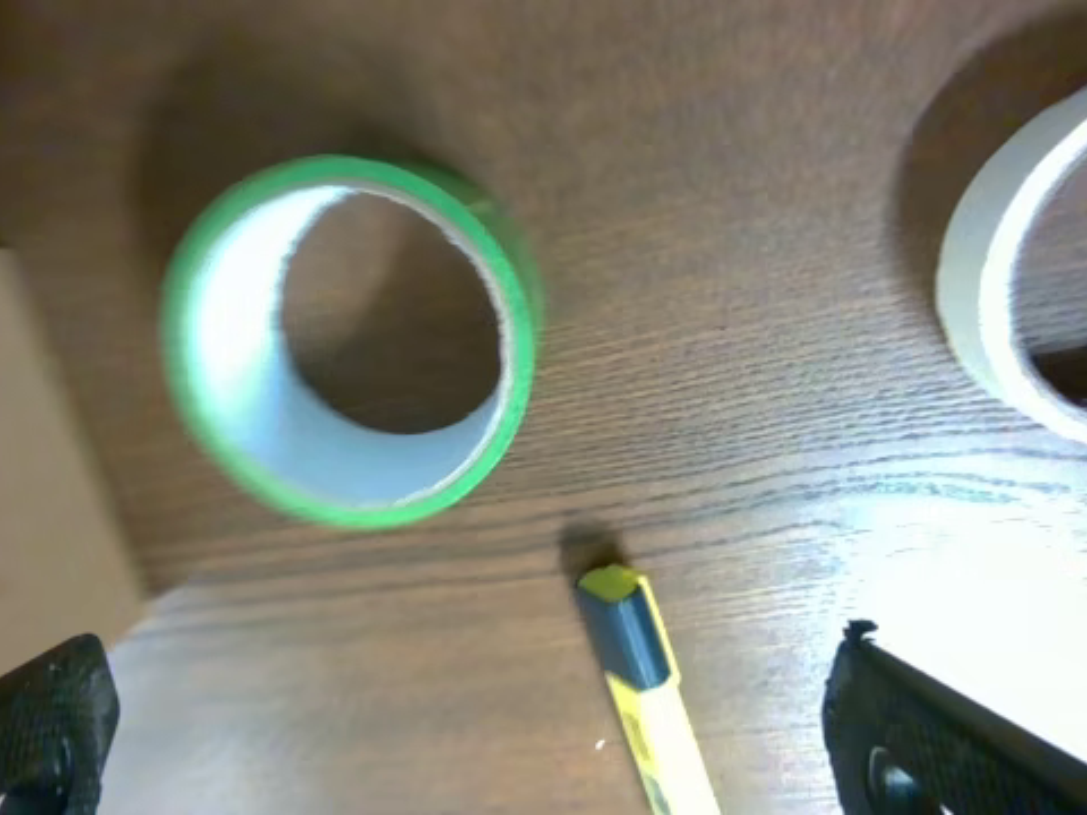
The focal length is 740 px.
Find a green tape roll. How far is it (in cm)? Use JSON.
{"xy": [345, 474], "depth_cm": 20.6}
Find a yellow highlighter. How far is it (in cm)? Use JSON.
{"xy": [617, 598], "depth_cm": 22.0}
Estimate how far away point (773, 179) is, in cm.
19.6
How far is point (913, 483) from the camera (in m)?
0.217
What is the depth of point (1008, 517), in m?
0.216
